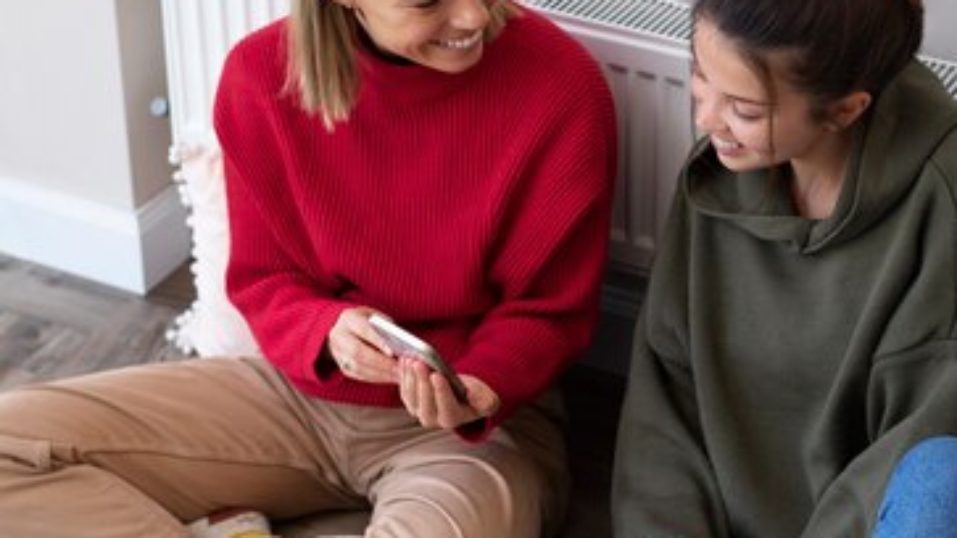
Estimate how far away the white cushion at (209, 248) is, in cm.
257.4
